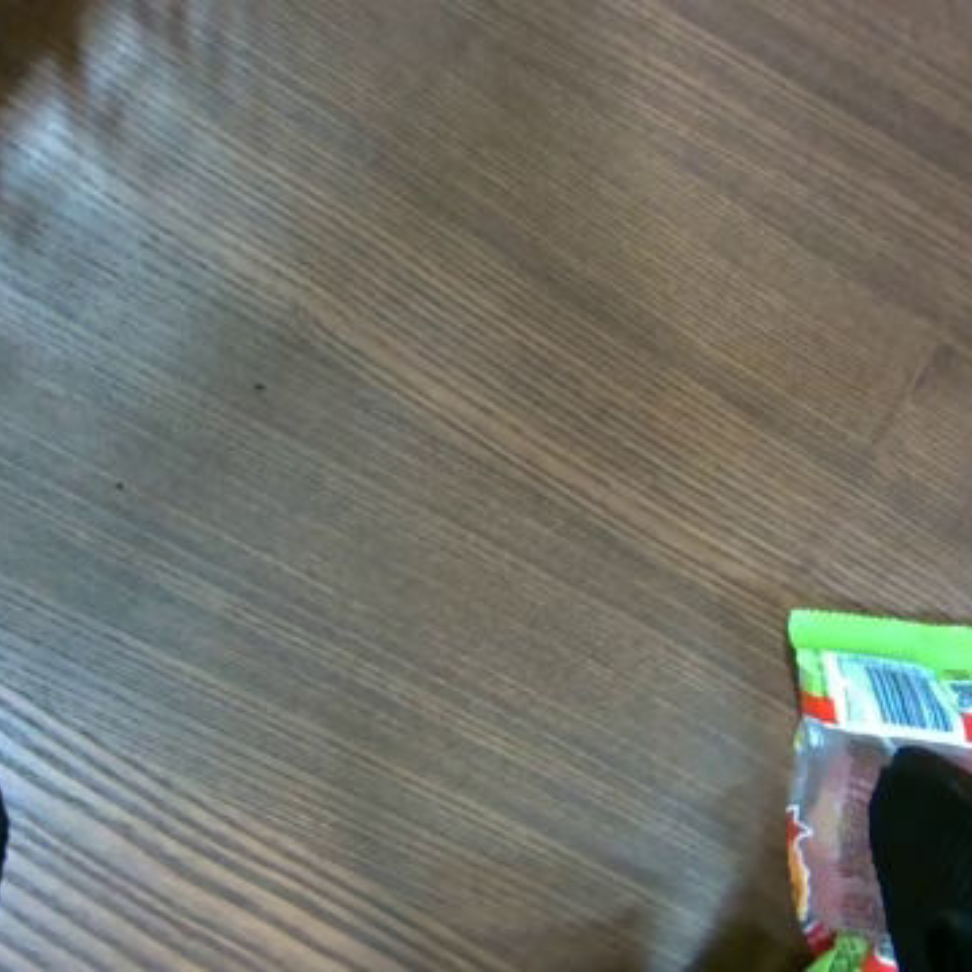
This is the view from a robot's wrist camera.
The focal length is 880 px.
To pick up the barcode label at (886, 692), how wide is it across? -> ~2.1 cm
